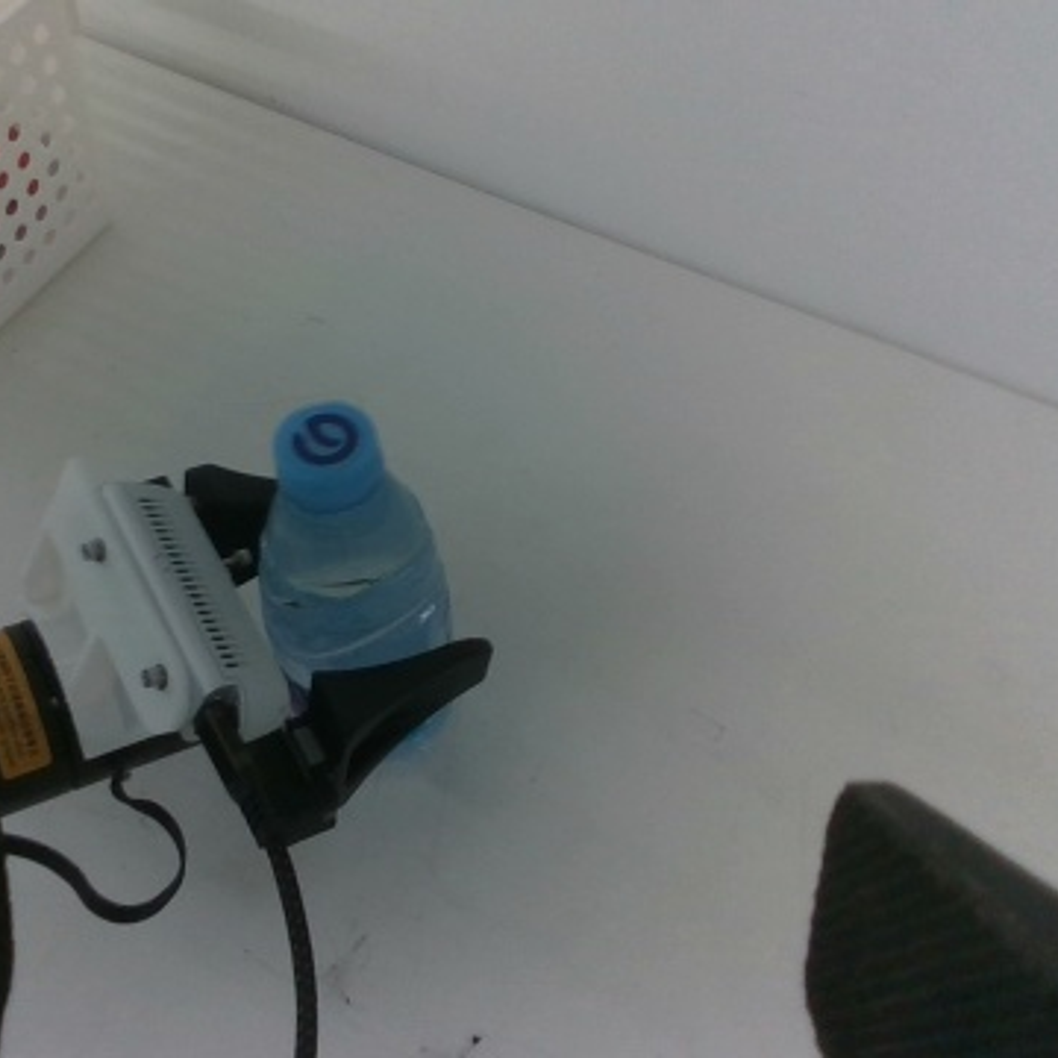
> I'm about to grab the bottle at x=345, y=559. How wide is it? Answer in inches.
2.1 in
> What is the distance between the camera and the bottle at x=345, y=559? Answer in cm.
40.0 cm
